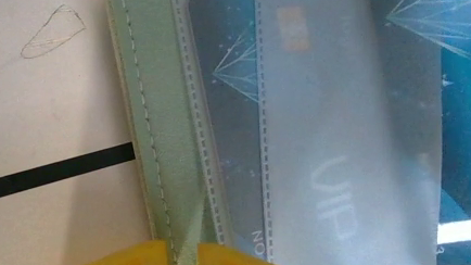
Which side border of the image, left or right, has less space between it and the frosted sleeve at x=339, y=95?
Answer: Right
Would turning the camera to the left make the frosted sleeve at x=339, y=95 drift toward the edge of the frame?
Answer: Yes
